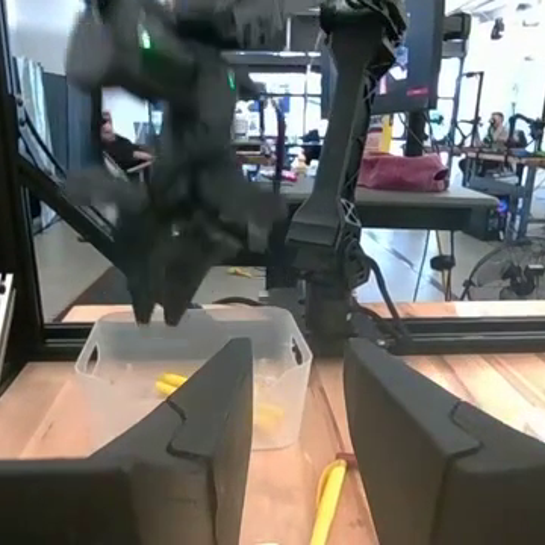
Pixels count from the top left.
hmm, the yellow marker located at (332, 477)... left of my hand or right?
Right

Where does the yellow marker located at (332, 477) lie vertically with respect to the gripper's line of approach, according to the wrist camera?
0.23m down

How far in the gripper's pointing direction does the yellow marker located at (332, 477) lie beyond the fingertips?
Approximately 0.21m

